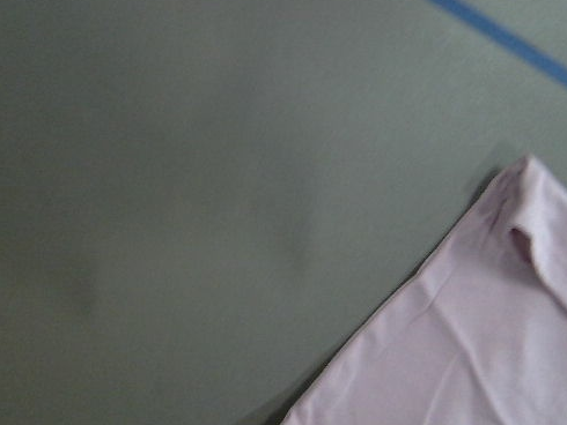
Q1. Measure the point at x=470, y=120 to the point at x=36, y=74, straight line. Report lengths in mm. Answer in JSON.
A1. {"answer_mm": 203}

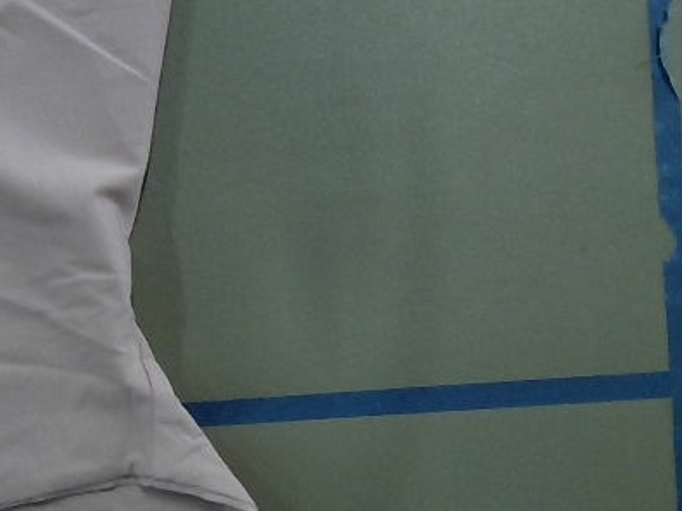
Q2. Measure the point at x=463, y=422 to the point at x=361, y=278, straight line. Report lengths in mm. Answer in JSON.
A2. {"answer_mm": 66}

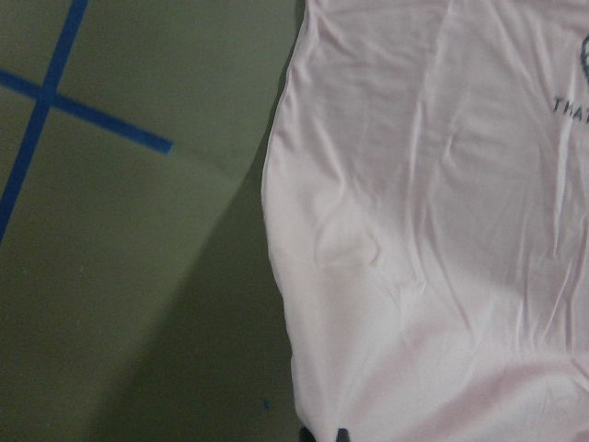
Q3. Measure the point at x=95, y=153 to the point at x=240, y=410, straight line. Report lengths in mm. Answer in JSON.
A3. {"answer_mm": 222}

